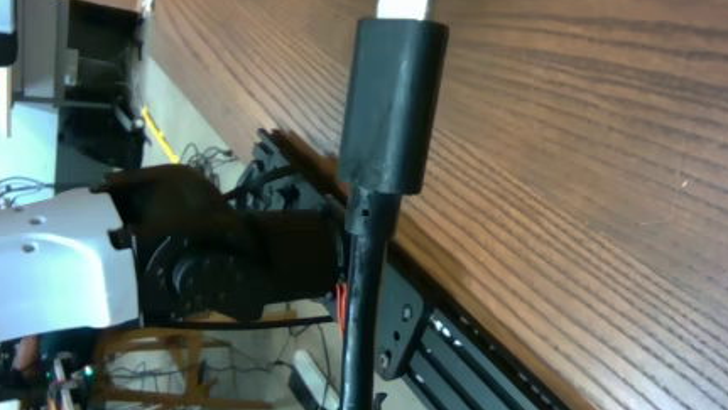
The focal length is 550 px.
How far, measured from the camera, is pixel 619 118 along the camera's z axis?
252 mm

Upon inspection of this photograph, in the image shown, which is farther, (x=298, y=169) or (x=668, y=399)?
(x=298, y=169)

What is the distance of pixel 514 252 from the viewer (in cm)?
29.7

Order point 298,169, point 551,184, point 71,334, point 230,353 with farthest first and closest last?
point 230,353 > point 71,334 > point 298,169 > point 551,184

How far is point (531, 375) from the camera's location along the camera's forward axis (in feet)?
0.943

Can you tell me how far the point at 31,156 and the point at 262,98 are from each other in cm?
377.6

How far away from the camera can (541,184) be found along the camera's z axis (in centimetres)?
28.3

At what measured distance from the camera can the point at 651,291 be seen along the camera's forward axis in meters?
0.239

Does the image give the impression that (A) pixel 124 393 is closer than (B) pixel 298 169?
No

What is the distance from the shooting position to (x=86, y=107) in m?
3.590

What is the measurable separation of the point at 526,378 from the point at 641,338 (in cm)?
6.9

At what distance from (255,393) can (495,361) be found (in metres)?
2.240

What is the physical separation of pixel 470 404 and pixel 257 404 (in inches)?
83.26

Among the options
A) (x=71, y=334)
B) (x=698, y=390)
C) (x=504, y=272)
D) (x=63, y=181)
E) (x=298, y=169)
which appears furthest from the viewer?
(x=63, y=181)

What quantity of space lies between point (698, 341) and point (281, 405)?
2136mm

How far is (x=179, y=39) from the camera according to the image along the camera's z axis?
2.266ft

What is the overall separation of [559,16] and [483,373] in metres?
0.189

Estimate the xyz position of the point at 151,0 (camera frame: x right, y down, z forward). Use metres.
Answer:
(-0.294, -0.282, 0.776)

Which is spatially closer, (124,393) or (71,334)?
(71,334)

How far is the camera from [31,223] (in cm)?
26.7

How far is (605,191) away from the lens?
0.256m

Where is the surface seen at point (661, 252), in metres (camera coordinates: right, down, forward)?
(0.130, 0.021, 0.236)

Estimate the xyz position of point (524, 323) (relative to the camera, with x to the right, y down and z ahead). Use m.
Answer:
(0.087, 0.064, 0.292)
